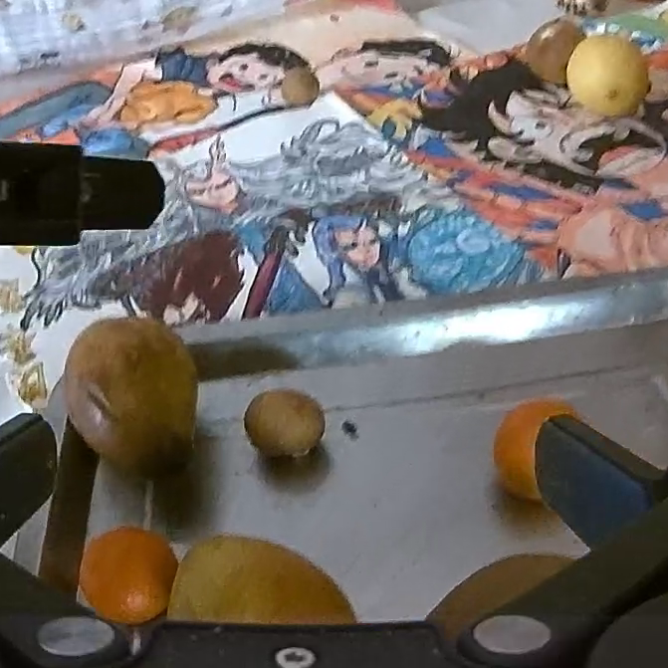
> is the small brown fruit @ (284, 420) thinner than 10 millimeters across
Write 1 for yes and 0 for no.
0
